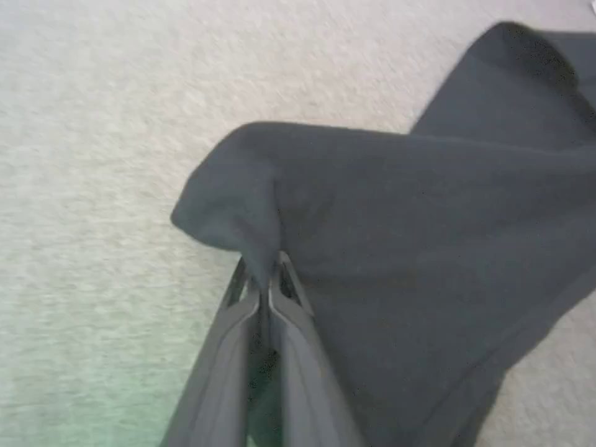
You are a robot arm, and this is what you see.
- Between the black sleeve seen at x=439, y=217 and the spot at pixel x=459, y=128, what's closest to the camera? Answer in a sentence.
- The black sleeve seen at x=439, y=217 is closer.
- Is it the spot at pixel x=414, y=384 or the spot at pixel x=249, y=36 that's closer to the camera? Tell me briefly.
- The spot at pixel x=414, y=384, by the look of it.
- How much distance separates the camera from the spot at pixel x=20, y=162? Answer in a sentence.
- The spot at pixel x=20, y=162 sits about 12.0 cm away.
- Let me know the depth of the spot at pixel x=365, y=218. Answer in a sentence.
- The camera is 12.5 cm from the spot at pixel x=365, y=218.
